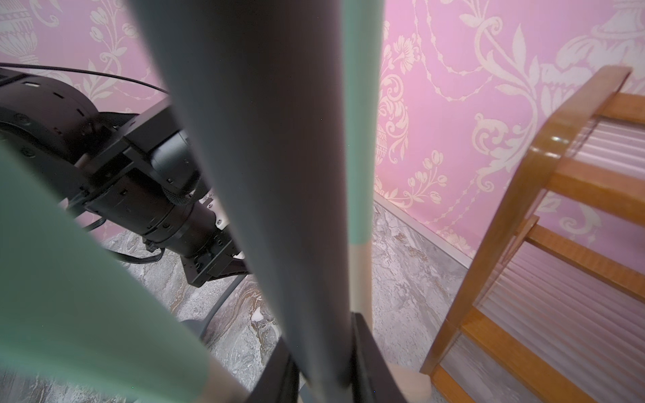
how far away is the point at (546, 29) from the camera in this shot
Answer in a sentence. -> The point at (546, 29) has a depth from the camera of 21.6 cm.
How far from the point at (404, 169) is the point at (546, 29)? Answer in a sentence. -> Measured in 3D, the distance from the point at (546, 29) to the point at (404, 169) is 26.1 cm.
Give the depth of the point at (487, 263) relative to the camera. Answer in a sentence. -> The depth of the point at (487, 263) is 13.3 cm.
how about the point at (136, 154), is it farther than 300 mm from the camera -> Nope.
